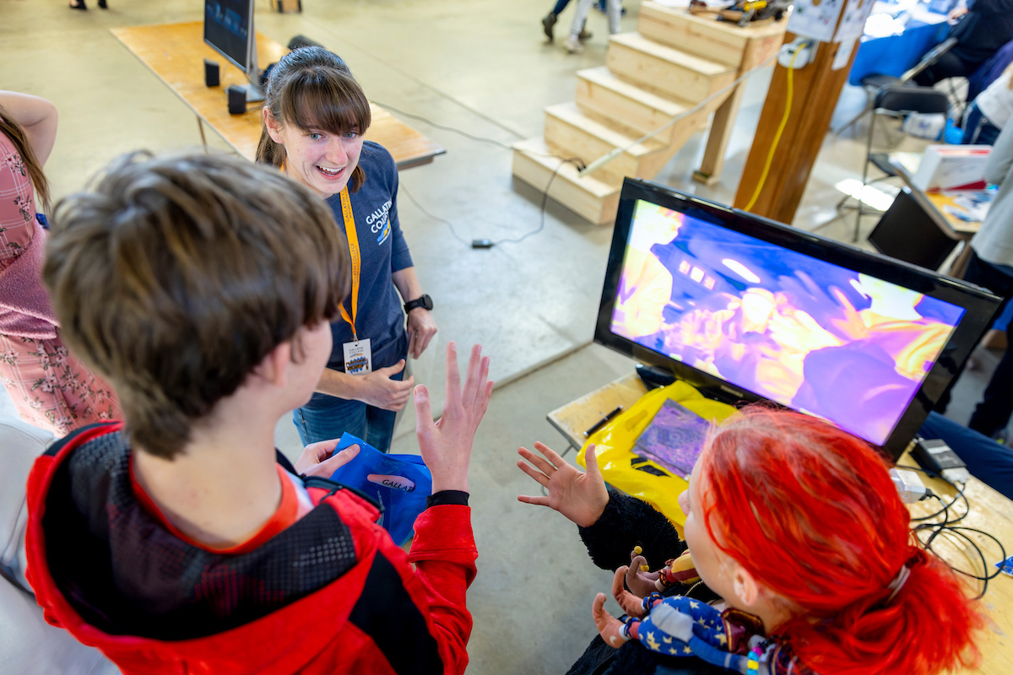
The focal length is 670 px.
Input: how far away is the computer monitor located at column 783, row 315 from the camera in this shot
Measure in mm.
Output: Seen from the camera, the computer monitor located at column 783, row 315 lies at a depth of 1475 millimeters.
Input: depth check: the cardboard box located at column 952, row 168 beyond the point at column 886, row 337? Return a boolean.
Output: True
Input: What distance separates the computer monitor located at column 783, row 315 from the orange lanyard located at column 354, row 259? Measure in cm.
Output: The distance of the computer monitor located at column 783, row 315 from the orange lanyard located at column 354, row 259 is about 97.5 centimeters.
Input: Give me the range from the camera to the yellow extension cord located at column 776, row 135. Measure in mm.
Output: The z-distance from the camera to the yellow extension cord located at column 776, row 135 is 2672 millimeters.
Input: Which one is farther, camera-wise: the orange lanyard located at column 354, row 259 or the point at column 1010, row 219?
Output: Of the orange lanyard located at column 354, row 259 and the point at column 1010, row 219, the one sitting further away is the point at column 1010, row 219.
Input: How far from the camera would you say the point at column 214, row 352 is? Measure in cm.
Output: The distance from the camera to the point at column 214, row 352 is 71.8 centimeters.
